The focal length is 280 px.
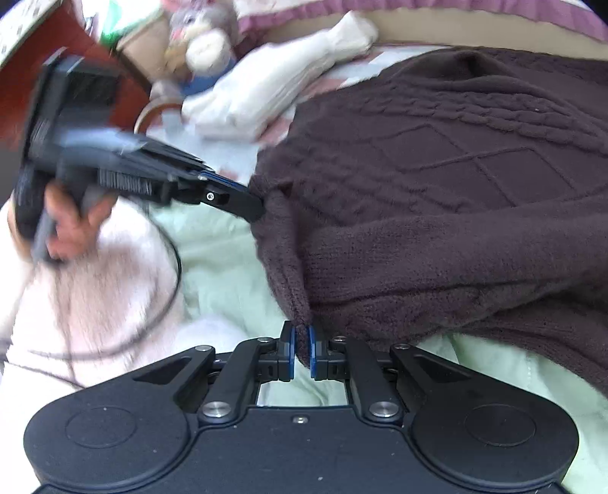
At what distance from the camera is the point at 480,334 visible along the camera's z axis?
15.0 centimetres

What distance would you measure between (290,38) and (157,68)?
40.7cm

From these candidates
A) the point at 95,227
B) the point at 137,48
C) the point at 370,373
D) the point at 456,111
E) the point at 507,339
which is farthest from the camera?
the point at 137,48

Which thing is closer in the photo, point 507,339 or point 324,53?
point 507,339

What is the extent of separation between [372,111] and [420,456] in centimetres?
32.5

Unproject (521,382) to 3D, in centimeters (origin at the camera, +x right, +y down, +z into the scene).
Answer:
(14.0, 7.5, 12.5)

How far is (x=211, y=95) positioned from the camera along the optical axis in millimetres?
446

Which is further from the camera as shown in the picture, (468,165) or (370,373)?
(468,165)

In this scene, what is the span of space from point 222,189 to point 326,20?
0.630 metres

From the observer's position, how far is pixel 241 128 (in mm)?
419

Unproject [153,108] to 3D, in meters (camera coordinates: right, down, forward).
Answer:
(-0.363, -0.387, 0.573)

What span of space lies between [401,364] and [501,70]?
0.369 m

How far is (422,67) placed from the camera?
0.896 feet

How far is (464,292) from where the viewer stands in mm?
137

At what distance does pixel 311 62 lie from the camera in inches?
16.42

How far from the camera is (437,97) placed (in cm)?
25.1

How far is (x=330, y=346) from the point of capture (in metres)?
0.101

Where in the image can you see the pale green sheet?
(220, 266)
